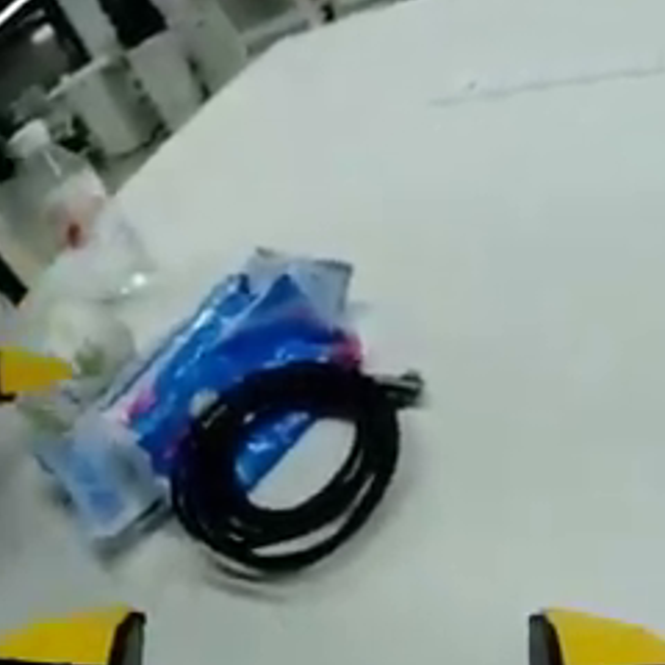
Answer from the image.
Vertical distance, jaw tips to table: 9.2 cm.
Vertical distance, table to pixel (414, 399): 0.0 cm.
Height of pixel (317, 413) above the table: 0.0 cm.
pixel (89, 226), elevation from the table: 7.8 cm.
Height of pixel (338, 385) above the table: 1.6 cm.
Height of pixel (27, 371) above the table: 7.2 cm.
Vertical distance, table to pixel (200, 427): 3.2 cm.
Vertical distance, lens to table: 21.1 cm.
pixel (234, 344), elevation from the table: 3.6 cm.
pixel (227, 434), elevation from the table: 2.1 cm.
